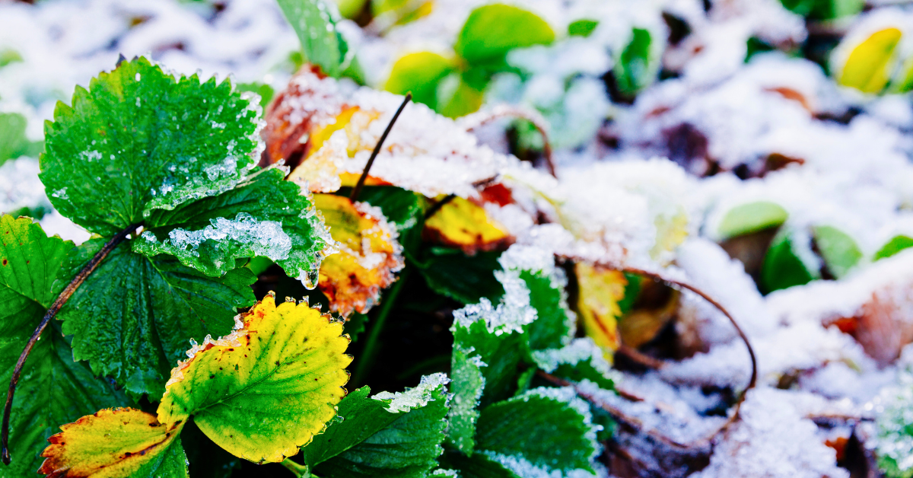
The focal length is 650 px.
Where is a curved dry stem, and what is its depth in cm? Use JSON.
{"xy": [377, 151], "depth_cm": 14.5}
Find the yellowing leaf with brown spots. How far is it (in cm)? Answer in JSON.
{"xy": [264, 381], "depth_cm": 12.4}
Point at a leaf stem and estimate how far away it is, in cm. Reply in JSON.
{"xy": [378, 328], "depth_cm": 16.8}
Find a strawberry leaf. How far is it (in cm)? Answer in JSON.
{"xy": [145, 313], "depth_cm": 13.1}
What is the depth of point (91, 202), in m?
0.130
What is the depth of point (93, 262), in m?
0.127
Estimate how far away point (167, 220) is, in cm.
13.0
